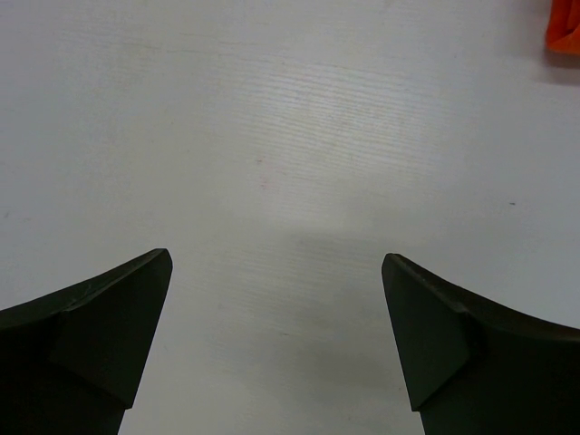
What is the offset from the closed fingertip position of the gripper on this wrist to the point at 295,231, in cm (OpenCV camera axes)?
(1.1, -0.9, 15.1)

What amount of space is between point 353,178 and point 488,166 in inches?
4.04

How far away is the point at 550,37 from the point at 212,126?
0.266 m

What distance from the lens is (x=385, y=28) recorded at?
0.932 ft

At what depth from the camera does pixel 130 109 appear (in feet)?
1.072

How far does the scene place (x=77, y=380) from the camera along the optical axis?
0.284 feet

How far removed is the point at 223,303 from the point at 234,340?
3.4 centimetres

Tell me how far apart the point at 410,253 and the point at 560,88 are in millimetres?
164

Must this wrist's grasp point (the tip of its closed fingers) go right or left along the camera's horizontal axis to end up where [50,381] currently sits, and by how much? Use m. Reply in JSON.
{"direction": "left", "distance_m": 0.046}

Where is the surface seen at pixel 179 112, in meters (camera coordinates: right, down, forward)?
(-0.099, -0.099, 0.318)

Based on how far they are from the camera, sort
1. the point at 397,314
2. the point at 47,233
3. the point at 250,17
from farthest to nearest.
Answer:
the point at 47,233 → the point at 250,17 → the point at 397,314

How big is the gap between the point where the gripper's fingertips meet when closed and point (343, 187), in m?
0.158

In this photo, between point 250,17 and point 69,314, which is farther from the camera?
point 250,17

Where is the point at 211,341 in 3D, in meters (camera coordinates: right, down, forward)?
(-0.071, 0.106, 0.317)

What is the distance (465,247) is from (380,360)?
0.372 ft

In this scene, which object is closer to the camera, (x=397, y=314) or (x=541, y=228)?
(x=397, y=314)

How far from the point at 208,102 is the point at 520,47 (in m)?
0.252

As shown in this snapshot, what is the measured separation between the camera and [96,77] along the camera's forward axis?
0.333 m

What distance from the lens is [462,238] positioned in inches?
10.88

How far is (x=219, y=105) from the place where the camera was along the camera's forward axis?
311 millimetres

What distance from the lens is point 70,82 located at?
0.338 meters

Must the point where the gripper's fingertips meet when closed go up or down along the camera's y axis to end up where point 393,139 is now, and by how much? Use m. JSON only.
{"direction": "up", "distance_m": 0.084}

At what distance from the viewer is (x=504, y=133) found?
0.883 feet

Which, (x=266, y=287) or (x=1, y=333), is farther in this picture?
(x=266, y=287)

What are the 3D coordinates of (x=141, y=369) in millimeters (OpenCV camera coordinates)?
(-53, 53, 126)

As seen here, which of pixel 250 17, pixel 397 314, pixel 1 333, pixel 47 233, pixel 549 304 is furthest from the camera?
pixel 47 233

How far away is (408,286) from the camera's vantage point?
121 millimetres
